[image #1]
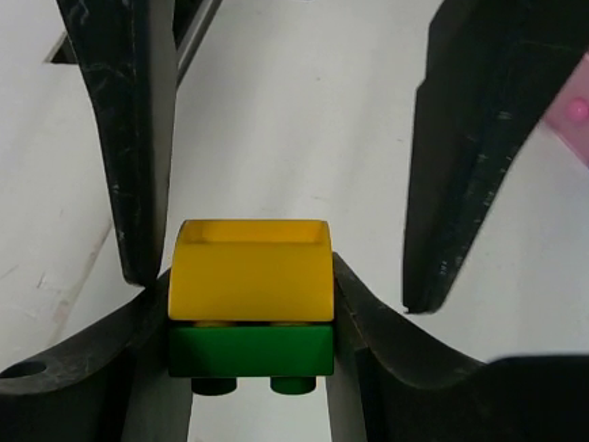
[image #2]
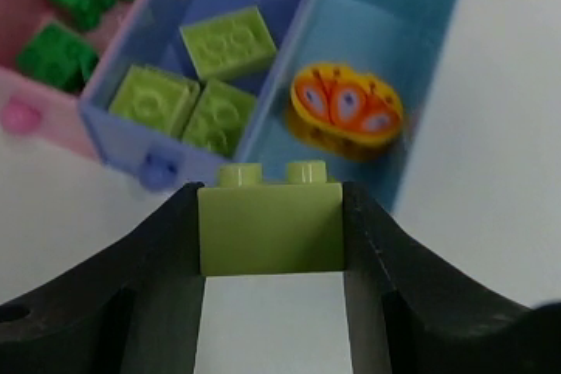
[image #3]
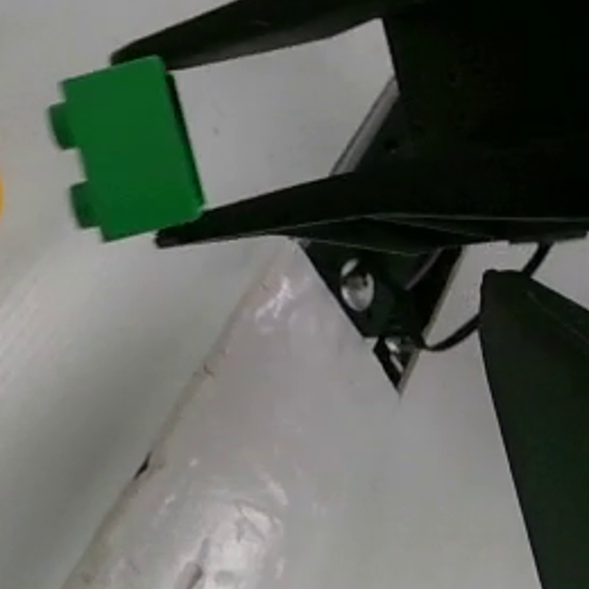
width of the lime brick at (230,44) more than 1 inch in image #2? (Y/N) Y.
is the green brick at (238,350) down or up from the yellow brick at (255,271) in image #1 Down.
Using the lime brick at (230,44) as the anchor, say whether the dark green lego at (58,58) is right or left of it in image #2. Left.
